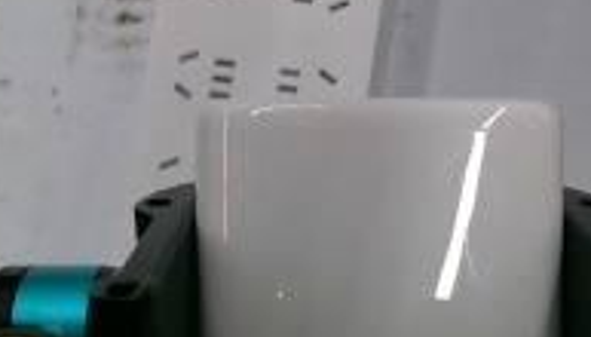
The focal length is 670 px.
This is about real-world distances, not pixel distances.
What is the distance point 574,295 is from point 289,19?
0.668 feet

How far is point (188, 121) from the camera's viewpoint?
10.09 inches

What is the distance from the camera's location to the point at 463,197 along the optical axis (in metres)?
0.074

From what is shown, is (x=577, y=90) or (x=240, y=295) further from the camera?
(x=577, y=90)

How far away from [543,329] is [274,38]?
202 millimetres

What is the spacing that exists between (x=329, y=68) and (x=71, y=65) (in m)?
0.115

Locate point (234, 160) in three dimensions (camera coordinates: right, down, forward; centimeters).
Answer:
(-0.7, -0.1, 7.6)

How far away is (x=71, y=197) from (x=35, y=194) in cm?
1.6

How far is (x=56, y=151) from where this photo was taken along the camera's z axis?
0.287m

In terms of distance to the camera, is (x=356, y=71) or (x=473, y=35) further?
(x=473, y=35)

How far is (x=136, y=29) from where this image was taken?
0.967ft

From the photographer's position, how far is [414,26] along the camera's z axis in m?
0.289

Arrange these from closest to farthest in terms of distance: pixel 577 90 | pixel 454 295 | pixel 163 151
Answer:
pixel 454 295 < pixel 163 151 < pixel 577 90

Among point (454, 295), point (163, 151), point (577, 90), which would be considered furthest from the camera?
point (577, 90)

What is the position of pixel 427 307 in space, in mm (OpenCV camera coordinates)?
(15, 16, 73)

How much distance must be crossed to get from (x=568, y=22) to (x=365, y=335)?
0.252 metres

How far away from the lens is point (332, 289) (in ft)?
0.240

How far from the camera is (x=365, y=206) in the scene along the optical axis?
0.243 ft

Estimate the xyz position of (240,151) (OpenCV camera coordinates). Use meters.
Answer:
(-0.006, -0.002, 0.076)

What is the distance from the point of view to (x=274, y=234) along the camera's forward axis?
0.074 m

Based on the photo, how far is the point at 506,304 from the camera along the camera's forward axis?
0.073 meters
